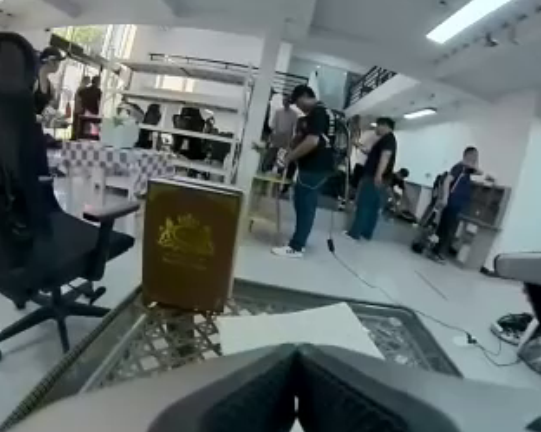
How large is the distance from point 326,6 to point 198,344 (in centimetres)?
363.4

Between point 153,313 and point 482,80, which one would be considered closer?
point 153,313

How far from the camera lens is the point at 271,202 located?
13.096 feet

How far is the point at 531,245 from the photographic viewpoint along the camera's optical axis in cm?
288.0

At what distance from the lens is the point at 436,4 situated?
191.9 centimetres

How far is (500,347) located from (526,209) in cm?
262.3

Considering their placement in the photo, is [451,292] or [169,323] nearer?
[169,323]

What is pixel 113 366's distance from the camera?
0.298m

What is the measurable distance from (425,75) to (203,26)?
11.213ft

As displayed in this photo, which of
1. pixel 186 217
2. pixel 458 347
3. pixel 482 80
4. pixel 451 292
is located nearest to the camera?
pixel 186 217

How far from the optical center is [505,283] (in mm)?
2838

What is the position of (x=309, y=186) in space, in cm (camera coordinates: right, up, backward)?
(36.5, 27.9, -242.7)

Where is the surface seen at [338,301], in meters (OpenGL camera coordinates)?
(0.160, -0.202, -0.587)

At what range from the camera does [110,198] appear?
3397 millimetres

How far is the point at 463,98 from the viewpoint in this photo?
3.518 m

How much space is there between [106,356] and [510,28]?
3.617 metres

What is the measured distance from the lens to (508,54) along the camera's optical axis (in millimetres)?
2118

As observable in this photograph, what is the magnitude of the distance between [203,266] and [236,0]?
151.10 inches

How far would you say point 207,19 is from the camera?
3.286 metres

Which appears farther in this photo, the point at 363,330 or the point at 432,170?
the point at 432,170

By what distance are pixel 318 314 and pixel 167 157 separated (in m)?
2.429

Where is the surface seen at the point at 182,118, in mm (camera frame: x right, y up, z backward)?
(-1320, 1445, -3715)

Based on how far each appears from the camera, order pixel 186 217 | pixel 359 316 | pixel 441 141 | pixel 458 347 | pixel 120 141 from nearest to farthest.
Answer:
pixel 186 217
pixel 359 316
pixel 458 347
pixel 120 141
pixel 441 141
